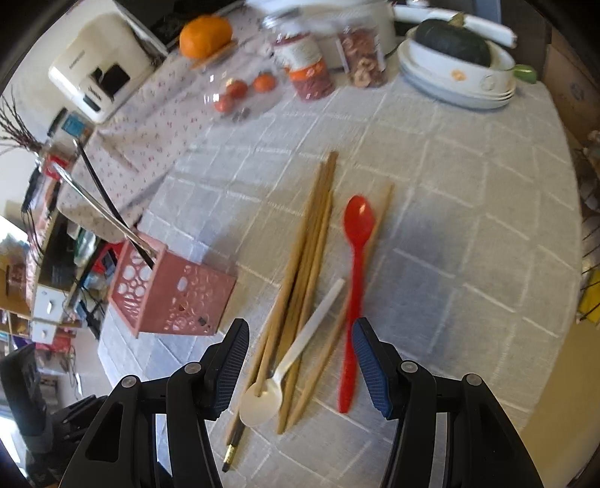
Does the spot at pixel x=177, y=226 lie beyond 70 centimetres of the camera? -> No.
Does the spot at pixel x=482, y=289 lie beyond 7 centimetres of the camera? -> Yes.
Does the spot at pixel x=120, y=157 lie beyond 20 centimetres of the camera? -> Yes.
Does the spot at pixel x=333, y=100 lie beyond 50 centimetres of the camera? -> No.
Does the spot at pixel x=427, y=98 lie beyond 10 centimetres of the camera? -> Yes.
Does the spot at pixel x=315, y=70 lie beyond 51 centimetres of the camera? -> No.
